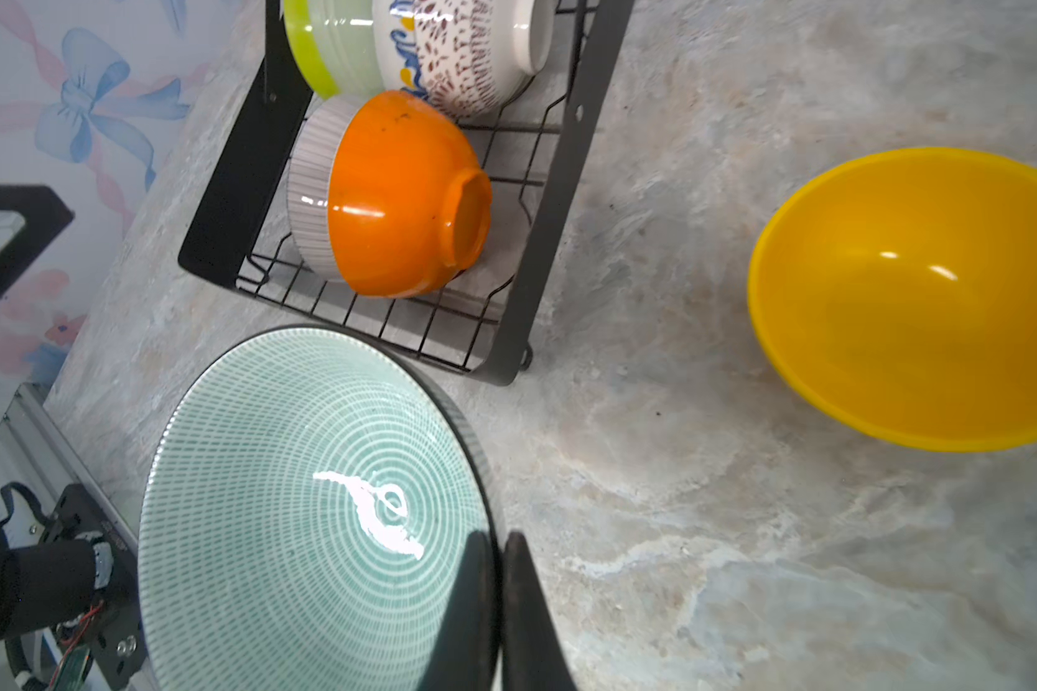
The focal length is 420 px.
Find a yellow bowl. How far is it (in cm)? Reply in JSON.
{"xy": [939, 300], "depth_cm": 19.3}
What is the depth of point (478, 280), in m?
0.31
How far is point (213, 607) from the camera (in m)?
0.12
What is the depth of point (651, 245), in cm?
26.4
